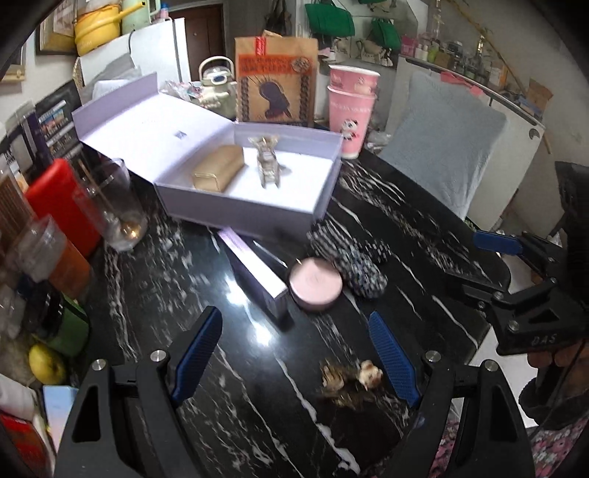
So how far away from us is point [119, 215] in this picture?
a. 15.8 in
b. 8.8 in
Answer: b
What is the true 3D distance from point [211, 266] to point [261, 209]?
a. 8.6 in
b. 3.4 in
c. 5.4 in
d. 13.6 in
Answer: b
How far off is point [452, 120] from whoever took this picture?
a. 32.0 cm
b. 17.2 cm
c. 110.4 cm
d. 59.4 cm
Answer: d
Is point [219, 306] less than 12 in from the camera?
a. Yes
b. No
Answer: a
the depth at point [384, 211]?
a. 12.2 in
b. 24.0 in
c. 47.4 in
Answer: a
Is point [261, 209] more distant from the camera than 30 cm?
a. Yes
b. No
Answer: b
